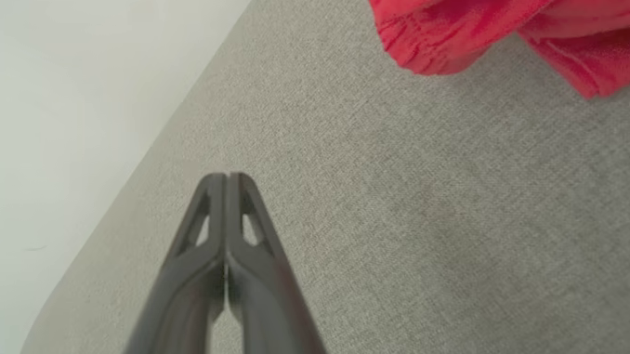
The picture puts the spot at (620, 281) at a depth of 5.5 in.
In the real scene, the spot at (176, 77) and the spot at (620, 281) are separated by 22.1 in, point to point.
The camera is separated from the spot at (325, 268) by 8.3 in.
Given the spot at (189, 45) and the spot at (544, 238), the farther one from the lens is the spot at (189, 45).
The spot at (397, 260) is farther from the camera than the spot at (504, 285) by 1.1 in.
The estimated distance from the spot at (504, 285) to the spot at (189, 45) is 20.4 in.
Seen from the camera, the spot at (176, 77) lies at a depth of 23.7 in.
